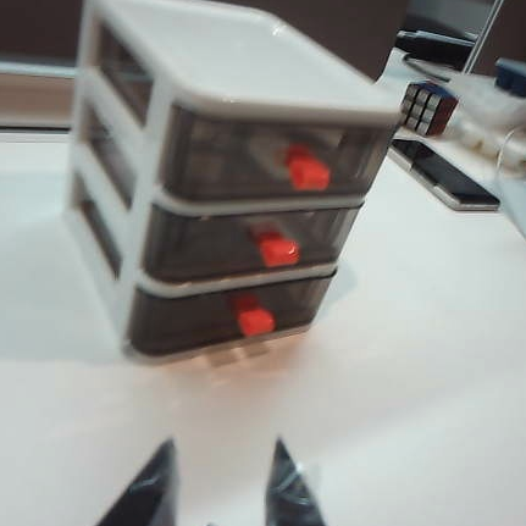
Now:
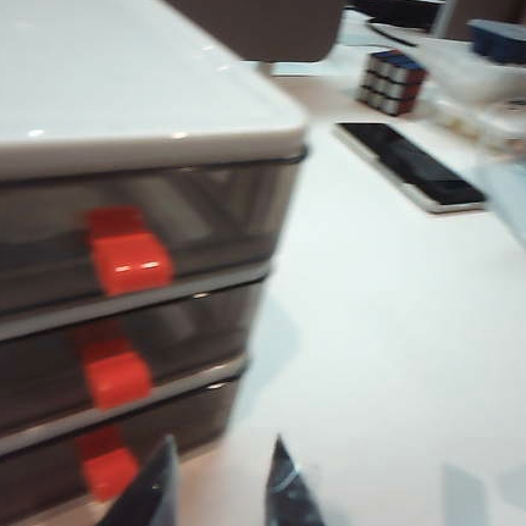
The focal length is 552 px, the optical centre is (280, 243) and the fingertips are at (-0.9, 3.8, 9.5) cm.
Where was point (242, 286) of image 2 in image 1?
[347, 210]
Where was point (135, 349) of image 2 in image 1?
[287, 238]
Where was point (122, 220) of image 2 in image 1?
[303, 151]
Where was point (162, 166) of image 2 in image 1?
[321, 124]
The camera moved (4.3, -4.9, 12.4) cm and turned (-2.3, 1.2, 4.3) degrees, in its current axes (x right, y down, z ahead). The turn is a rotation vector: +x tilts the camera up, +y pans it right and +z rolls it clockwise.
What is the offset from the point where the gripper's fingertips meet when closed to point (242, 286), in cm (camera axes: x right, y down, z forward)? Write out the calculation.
In image 1: (347, 210)
Lens distortion: small
With the camera's turn undone = (347, 210) rotated by (2.3, -1.2, -4.3) degrees = (332, 183)
Disparity in y = 183 - 286 = -103 px
Pixels from centre = 183 - 243 = -60 px
Depth = (focal length × move down - pixels from centre × move ahead) / disparity = (552 × (-4.9) - (-60) × 12.4) / (-103) = (-2704.8 - (-744)) / (-103) = -1960.8 / (-103) = 19.0 cm
Right of the camera = (x - centre x) × depth / focal length = (242 - 280) × 19.0 / 552 = -1.3 cm
Down from the camera = (y - centre y) × depth / focal length = (286 - 243) × 19.0 / 552 = 1.5 cm
Offset = (right, down, depth) - fingertips = (-1.3, 1.5, 19.0) - (-0.9, 3.8, 9.5) = (-0.4, -2.3, 9.5) cm
If I closed now, would that point be between the fingertips? no
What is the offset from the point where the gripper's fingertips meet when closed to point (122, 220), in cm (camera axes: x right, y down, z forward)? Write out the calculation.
In image 1: (303, 151)
Lens distortion: small
With the camera's turn undone = (303, 151) rotated by (2.3, -1.2, -4.3) degrees = (284, 127)
Disparity in x = 284 - 122 = 162 px
Pixels from centre = 284 - 280 = 4 px
Depth = (focal length × move right - pixels from centre × move ahead) / disparity = (552 × 4.3 - 4 × 12.4) / 162 = (2373.6 - 49.6) / 162 = 2324 / 162 = 14.3 cm
Right of the camera = (x - centre x) × depth / focal length = (122 - 280) × 14.3 / 552 = -4.1 cm
Down from the camera = (y - centre y) × depth / focal length = (220 - 243) × 14.3 / 552 = -0.6 cm
Offset = (right, down, depth) - fingertips = (-4.1, -0.6, 14.3) - (-0.9, 3.8, 9.5) = (-3.2, -4.4, 4.8) cm
If I closed now, would that point be between the fingertips? no
